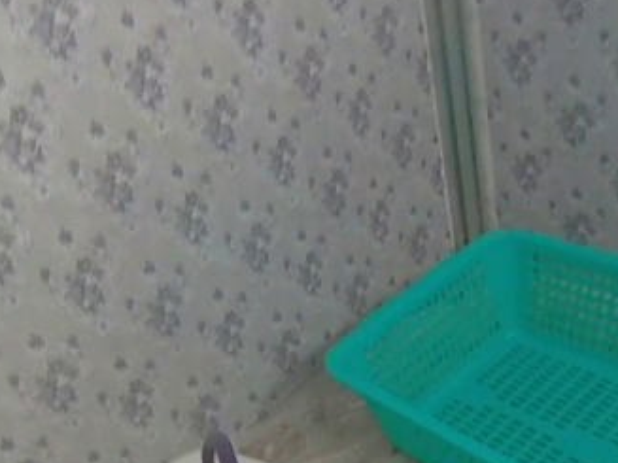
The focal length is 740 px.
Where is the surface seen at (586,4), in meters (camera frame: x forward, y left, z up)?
(0.746, -0.261, 0.213)

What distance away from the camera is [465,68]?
0.850 metres

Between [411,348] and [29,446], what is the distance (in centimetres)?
35.1

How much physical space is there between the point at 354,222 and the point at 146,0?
0.337 m

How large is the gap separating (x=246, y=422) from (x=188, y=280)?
0.598 feet

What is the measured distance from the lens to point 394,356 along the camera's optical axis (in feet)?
2.241

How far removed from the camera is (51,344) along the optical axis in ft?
1.895

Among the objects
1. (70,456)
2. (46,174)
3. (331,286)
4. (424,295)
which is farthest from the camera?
(331,286)

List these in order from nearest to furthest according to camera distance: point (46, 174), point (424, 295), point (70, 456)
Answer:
point (46, 174) < point (70, 456) < point (424, 295)

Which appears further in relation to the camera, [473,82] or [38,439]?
[473,82]

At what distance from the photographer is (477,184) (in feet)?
3.015

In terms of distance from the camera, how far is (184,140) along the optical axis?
2.080 feet

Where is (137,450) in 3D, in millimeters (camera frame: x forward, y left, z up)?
(659, 158, -202)

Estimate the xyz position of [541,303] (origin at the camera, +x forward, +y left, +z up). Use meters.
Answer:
(0.751, -0.228, -0.072)

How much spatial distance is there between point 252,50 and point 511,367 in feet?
1.273

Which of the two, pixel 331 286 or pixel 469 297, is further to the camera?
pixel 331 286

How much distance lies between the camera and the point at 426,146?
881 mm

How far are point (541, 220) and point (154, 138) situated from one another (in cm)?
49.4

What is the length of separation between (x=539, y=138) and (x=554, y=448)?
358 millimetres

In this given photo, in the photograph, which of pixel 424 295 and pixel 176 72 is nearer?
pixel 176 72

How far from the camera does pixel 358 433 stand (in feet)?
2.302

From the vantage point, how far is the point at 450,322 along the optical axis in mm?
728

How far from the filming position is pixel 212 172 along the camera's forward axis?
2.175ft
